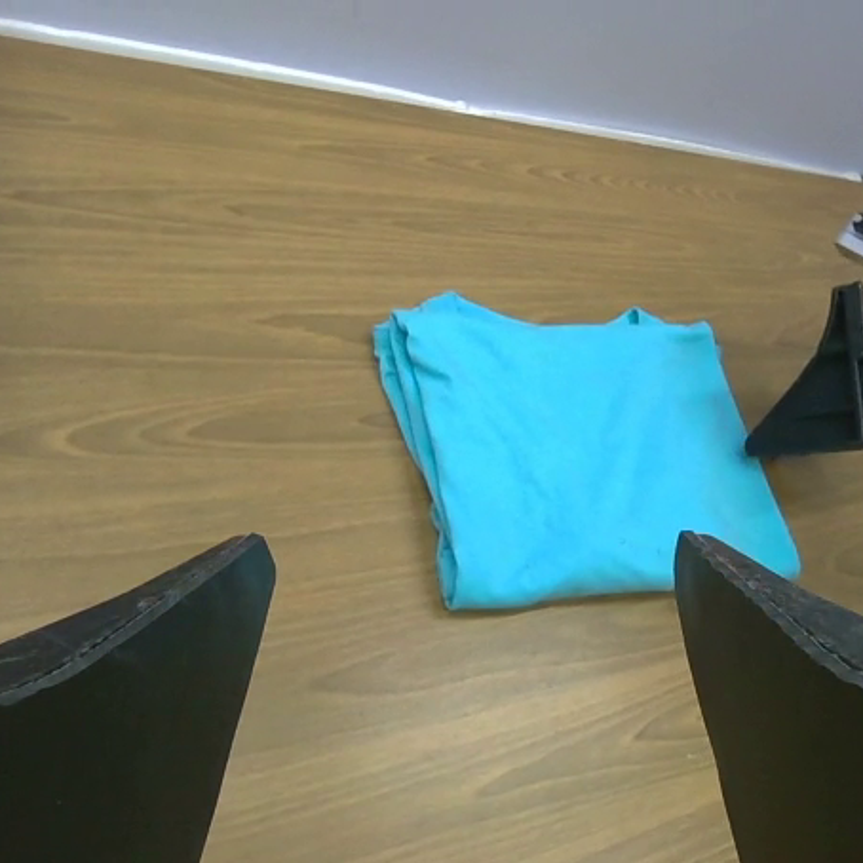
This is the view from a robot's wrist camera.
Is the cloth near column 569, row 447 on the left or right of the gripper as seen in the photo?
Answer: Right.
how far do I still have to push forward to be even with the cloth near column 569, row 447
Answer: 227 mm.
